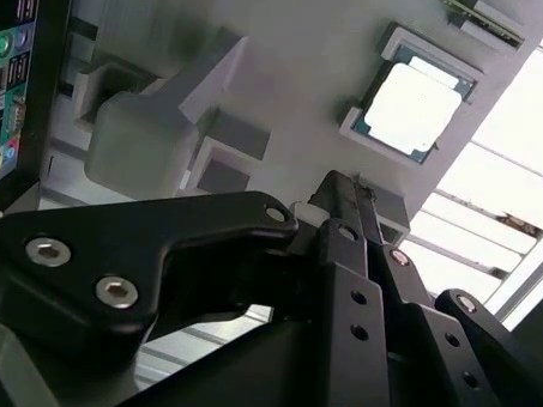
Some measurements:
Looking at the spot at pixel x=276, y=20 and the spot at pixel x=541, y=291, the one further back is the spot at pixel x=541, y=291.
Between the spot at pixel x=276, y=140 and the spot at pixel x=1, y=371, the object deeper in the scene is the spot at pixel x=276, y=140.
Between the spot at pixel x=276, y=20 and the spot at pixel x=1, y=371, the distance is 0.23 meters.
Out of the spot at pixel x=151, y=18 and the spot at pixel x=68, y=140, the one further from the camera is the spot at pixel x=68, y=140.
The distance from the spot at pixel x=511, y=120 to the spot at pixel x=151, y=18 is 0.21 meters.
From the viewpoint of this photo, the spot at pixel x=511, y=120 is 0.27 meters away.
